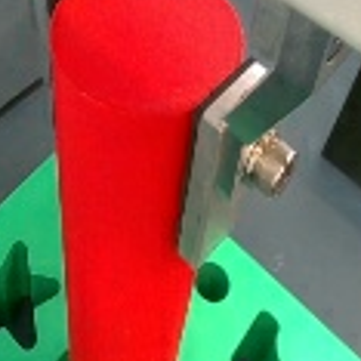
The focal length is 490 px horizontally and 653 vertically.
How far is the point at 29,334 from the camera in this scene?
309 millimetres

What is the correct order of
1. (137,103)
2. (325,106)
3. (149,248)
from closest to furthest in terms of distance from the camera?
(137,103) → (149,248) → (325,106)

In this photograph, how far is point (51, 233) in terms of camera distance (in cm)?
29.5

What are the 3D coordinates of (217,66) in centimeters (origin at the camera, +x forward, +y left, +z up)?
(13.1, -0.9, 2.2)

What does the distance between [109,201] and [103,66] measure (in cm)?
2.8

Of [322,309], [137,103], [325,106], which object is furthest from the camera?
[325,106]

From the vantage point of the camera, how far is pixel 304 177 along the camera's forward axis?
429 millimetres

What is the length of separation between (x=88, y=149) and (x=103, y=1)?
0.032 meters

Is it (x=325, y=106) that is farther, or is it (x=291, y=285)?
(x=325, y=106)

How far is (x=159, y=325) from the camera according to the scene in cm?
17.1

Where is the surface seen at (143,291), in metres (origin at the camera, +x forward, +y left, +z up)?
(0.157, 0.012, -0.027)

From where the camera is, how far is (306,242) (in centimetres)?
39.4

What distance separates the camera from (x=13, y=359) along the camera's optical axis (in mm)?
250

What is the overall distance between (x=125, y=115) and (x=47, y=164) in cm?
21.4

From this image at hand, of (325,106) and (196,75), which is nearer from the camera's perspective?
(196,75)

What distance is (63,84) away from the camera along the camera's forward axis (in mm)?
126

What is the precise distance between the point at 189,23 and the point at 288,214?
0.932 feet

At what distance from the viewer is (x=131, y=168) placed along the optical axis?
0.425ft

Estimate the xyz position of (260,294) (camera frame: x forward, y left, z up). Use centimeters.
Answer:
(30.1, -4.8, -5.2)

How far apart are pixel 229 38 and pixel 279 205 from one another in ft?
0.927

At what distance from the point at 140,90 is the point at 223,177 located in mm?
26

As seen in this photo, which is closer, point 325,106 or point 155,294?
point 155,294

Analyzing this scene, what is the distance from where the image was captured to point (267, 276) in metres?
0.308
